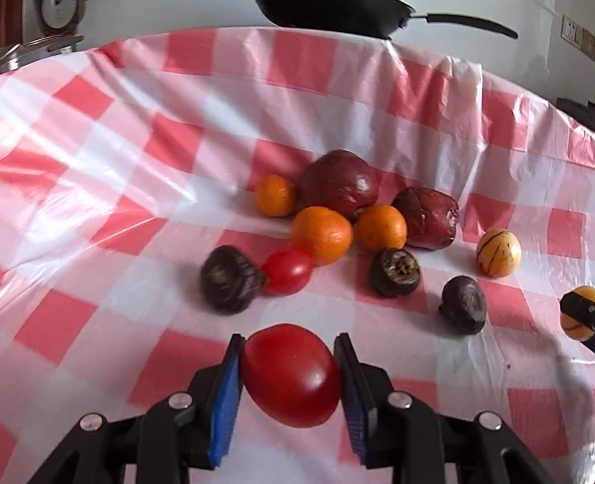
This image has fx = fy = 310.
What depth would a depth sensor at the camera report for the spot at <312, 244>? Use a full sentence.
The camera sees the spot at <312, 244> at a depth of 0.208 m.
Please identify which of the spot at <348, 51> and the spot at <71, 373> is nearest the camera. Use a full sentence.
In the depth comparison of the spot at <348, 51> and the spot at <71, 373>, the closer one is the spot at <71, 373>.
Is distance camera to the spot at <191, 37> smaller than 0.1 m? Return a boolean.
false
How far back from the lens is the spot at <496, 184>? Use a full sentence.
In camera coordinates, the spot at <496, 184> has a depth of 0.256 m.
